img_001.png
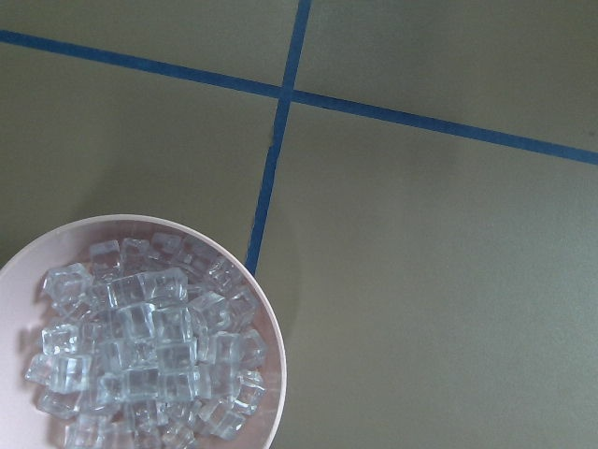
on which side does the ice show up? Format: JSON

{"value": "left"}

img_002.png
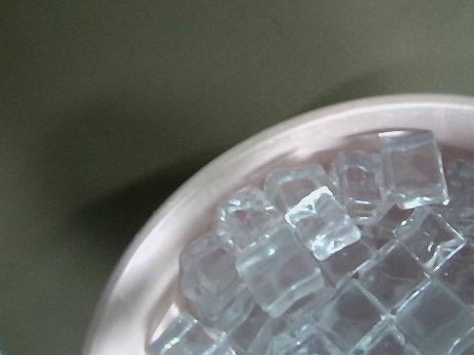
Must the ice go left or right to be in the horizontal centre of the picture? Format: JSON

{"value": "left"}

